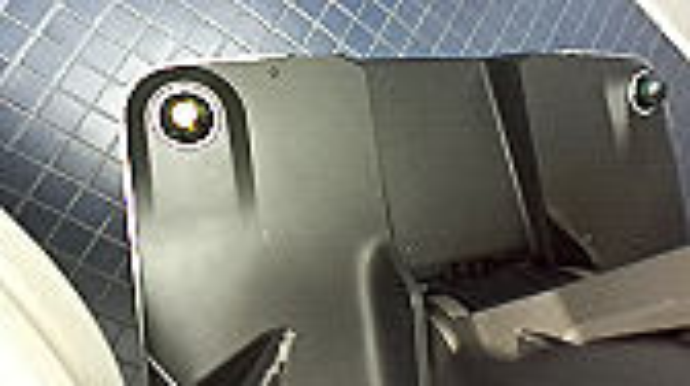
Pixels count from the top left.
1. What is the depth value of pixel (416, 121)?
0.437 metres.
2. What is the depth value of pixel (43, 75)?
0.521 metres.
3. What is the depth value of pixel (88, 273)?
0.539 metres.
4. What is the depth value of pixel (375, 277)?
0.341 metres.
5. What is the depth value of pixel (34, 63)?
0.518 metres.
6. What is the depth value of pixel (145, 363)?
0.293 metres.
